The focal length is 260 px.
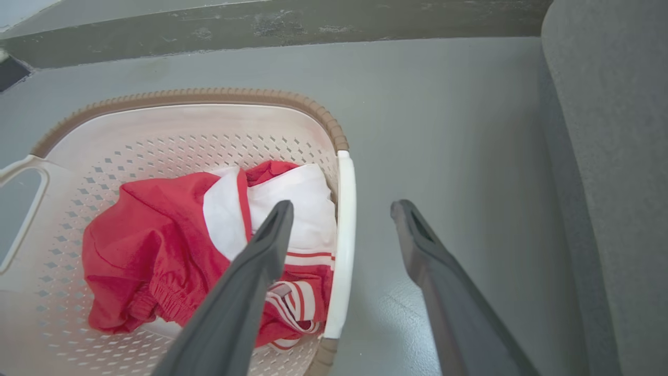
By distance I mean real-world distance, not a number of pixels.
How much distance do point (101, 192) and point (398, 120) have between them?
363 millimetres

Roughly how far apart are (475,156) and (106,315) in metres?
0.436

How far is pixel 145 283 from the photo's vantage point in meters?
0.248

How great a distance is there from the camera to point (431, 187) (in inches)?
12.27

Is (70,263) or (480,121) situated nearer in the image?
(70,263)

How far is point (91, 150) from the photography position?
0.249m

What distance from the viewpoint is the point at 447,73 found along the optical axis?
14.42 inches

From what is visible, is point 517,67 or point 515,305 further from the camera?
point 517,67

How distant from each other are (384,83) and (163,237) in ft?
1.078

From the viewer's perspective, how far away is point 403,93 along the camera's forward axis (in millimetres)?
362

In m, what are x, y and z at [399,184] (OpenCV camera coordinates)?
(0.079, -0.003, 0.315)

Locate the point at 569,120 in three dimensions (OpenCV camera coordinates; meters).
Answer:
(0.200, -0.057, 0.212)

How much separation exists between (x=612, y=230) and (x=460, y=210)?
0.140 metres

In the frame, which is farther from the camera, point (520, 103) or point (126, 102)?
point (520, 103)

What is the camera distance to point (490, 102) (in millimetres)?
349

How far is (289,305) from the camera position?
0.769 feet

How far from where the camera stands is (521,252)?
274 mm

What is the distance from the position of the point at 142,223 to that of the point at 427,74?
15.56 inches

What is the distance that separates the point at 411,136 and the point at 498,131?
0.112 meters

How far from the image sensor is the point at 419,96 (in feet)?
1.177

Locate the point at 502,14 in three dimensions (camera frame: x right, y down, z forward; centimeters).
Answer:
(23.8, -24.5, 35.2)
